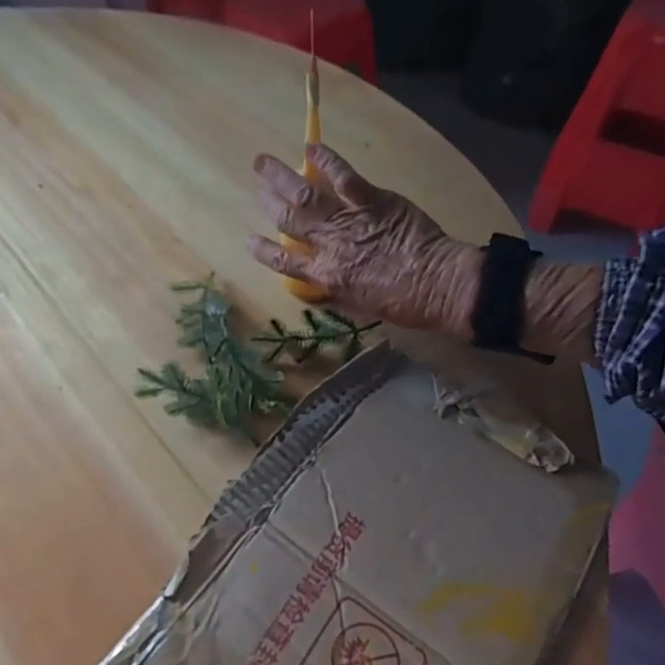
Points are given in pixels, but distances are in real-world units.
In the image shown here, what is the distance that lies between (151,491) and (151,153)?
37.4 cm

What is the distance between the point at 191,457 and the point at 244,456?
3.5cm

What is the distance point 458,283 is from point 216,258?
240 millimetres

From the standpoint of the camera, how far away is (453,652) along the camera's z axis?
0.299 m

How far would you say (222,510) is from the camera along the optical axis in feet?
1.112

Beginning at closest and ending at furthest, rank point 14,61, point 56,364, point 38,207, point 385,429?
point 385,429
point 56,364
point 38,207
point 14,61

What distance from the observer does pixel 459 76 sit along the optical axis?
199.3 cm

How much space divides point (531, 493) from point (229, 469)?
0.193 m

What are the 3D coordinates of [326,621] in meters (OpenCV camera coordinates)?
(-0.003, 0.157, 0.307)

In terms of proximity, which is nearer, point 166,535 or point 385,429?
point 166,535

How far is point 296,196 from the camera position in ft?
1.204

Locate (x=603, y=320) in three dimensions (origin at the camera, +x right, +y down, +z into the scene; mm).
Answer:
(140, -6, 291)

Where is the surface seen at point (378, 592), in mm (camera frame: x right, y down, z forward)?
(26, 146, 316)

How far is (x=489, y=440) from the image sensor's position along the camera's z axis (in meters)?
0.372

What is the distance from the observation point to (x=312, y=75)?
13.42 inches

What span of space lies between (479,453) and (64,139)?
0.523 meters

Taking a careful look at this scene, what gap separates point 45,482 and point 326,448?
18.1 cm

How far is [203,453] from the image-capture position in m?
0.376

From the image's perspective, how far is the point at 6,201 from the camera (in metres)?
0.528

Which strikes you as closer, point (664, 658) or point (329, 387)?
point (329, 387)

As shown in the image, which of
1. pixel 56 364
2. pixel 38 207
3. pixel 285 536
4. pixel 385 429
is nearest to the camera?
pixel 285 536

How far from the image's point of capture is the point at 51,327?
1.437 feet

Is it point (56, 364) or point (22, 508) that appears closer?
point (22, 508)
